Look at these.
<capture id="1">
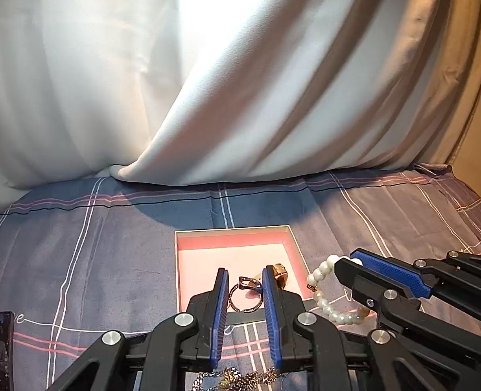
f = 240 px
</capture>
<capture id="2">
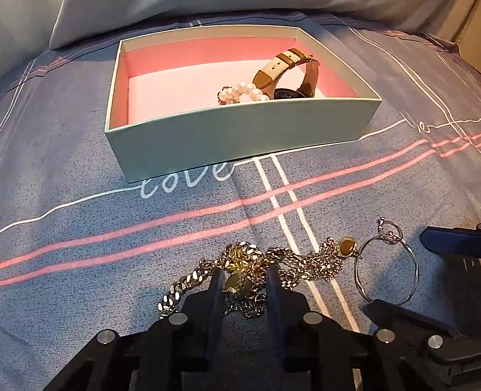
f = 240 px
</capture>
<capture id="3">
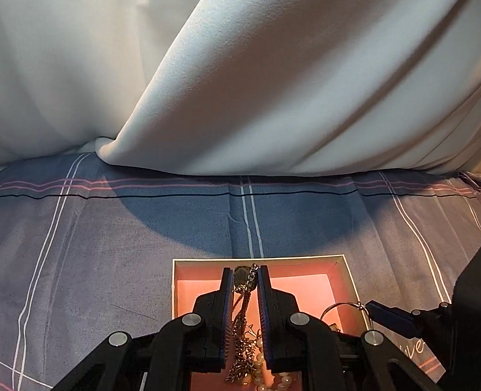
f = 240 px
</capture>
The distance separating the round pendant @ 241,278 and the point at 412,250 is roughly 362 mm.
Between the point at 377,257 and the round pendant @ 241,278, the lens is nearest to the round pendant @ 241,278.
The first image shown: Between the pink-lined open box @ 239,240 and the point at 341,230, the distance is 225 mm.
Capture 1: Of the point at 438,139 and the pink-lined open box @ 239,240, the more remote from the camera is the point at 438,139.
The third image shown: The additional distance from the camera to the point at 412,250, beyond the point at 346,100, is 131 mm.
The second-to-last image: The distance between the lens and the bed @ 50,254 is 119 mm.
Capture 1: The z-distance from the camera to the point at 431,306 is 317 mm.
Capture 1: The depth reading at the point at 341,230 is 483 mm.
